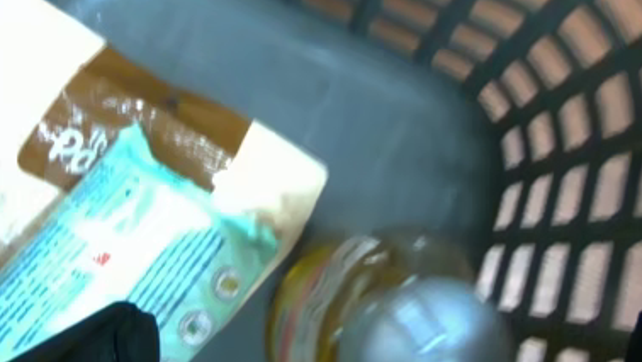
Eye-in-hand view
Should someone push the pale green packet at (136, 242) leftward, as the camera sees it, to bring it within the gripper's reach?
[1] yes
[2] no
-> 2
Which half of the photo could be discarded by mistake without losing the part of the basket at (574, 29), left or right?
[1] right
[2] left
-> 2
